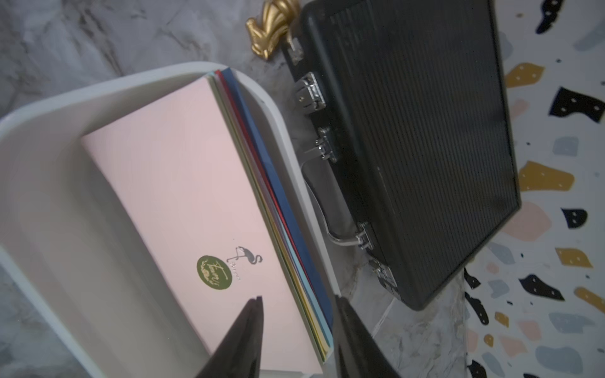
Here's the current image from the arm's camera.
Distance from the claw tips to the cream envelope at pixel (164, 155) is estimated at eleven centimetres.
